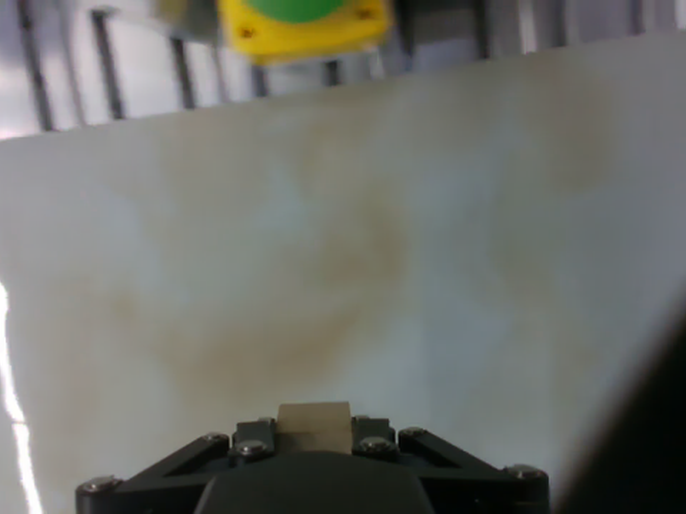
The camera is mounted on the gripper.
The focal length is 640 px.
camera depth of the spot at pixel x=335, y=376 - 36.7 centimetres
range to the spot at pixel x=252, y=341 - 36.5 centimetres
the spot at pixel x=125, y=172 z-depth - 35.1 centimetres
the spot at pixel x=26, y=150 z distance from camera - 35.0 centimetres
